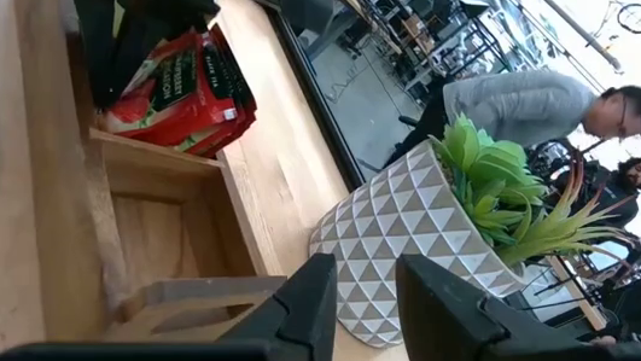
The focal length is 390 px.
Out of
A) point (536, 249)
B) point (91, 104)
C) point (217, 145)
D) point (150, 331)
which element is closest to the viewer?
point (150, 331)

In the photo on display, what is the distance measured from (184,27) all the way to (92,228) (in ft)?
0.344

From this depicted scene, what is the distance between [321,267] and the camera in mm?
89

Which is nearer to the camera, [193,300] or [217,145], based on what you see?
[193,300]

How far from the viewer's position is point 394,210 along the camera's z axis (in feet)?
0.864

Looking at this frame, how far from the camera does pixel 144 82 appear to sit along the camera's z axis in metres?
0.204

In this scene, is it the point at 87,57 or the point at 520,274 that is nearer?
the point at 87,57

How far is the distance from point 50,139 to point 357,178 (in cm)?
31.8

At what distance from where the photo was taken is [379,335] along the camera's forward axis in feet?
0.931

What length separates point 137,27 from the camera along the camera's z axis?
0.585ft

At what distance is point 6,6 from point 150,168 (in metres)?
0.142

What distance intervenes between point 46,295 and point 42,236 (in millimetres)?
27

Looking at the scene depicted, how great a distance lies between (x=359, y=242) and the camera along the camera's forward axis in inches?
10.80

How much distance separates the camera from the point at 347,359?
27.1cm

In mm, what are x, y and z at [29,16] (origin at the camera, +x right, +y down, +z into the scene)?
(-159, -89, 217)

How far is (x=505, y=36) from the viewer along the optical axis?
3.950 meters

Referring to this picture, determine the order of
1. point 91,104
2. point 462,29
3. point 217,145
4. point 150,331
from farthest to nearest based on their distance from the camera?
point 462,29
point 217,145
point 91,104
point 150,331

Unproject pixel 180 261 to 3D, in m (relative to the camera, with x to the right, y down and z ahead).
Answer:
(-0.077, 0.045, 0.213)

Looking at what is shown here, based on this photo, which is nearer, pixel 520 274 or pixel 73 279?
pixel 73 279

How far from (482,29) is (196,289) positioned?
15.087ft

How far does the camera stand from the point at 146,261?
0.651 feet

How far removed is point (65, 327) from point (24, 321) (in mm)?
16

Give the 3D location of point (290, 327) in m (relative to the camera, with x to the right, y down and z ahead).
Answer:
(-0.005, 0.023, 0.061)
